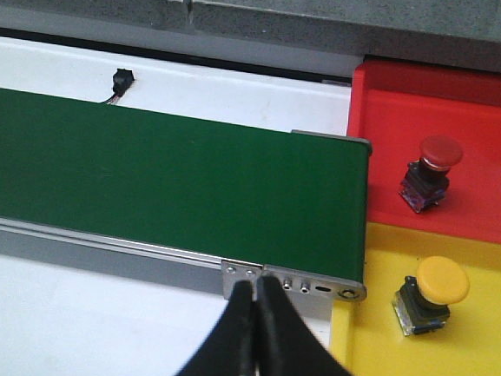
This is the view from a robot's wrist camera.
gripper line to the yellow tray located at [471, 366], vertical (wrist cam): Down: 0.183 m
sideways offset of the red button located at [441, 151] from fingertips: Right: 0.165 m
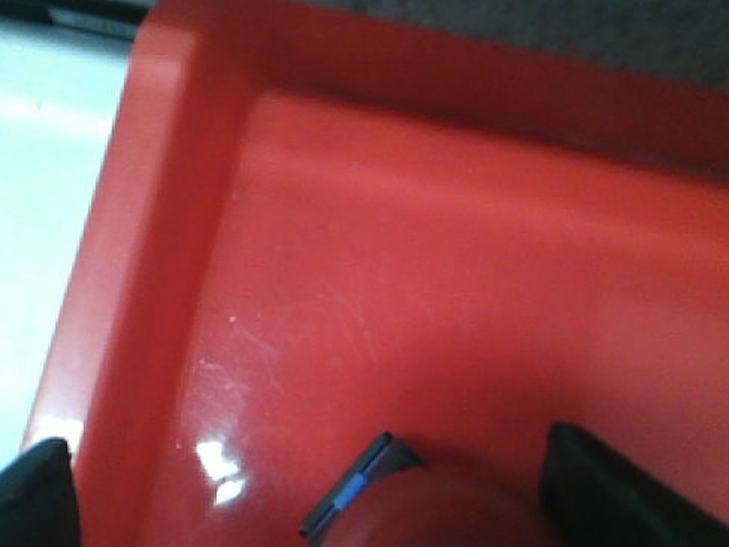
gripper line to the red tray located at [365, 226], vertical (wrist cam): Up: 0.019 m
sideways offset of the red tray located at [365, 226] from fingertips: Right: 0.012 m
